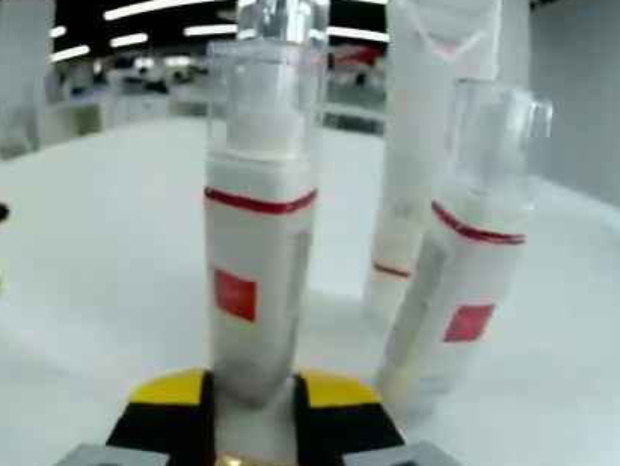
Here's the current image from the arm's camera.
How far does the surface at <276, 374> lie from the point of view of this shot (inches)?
Approx. 3.9 inches
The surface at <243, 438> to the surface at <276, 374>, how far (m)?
Approx. 0.030 meters
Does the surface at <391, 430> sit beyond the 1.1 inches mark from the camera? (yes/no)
Yes
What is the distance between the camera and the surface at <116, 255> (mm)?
Approx. 189 millimeters
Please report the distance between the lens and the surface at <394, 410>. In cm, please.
Approx. 11.4 centimeters
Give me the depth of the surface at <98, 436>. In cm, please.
Approx. 8.0 centimeters
